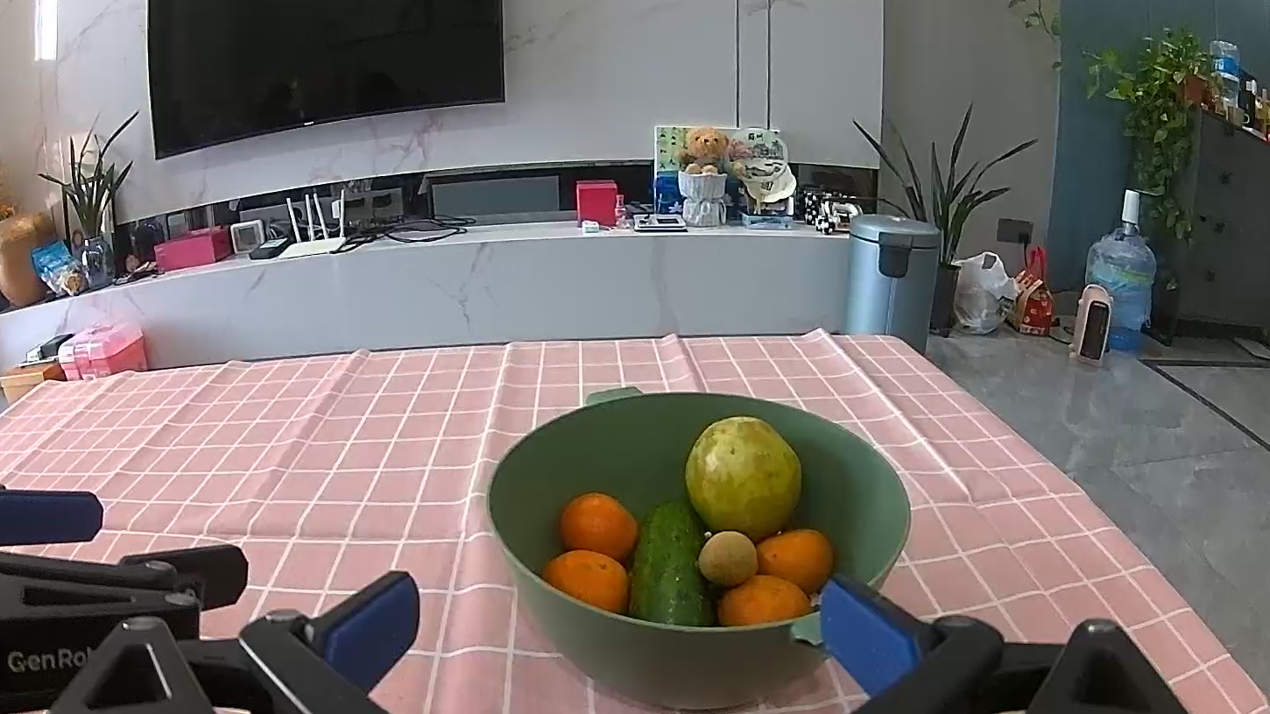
Input: If each object's y is its pixel distance from the top edge of the image, which is nearer zero, the cucumber or the long white TV console?
Output: the long white TV console
Input: If this image were split down the middle into two tiles, which tile would hold the part of the green bowl near [883, 508], right or left?
Output: right
Input: Of the two sideways gaps around the bin near [893, 280], is the gap to the left border the smaller one?
Output: no
Input: Which direction, right or left in the image, do you nudge the large yellow-green fruit near [743, 477] to move it farther from the long white TV console?
Output: right
Input: Suppose the long white TV console is to be moved into the large yellow-green fruit near [743, 477]'s column of the photo. Is the needed shift toward the right?
Output: yes
Input: A caption banner slides in from one edge of the photo. From which edge, bottom or top, must it come to cover the long white TV console before the small brown fruit near [727, 558]?
Output: top
